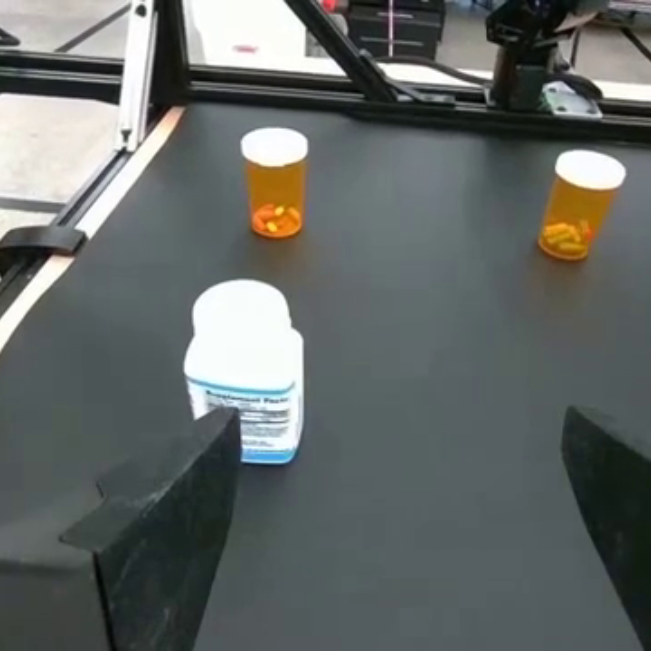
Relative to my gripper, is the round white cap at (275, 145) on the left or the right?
left
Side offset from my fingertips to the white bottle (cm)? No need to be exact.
5 left
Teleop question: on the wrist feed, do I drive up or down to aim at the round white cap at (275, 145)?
up
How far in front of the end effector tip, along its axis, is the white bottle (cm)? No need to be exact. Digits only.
13
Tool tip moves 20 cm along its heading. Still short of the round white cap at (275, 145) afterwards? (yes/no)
yes
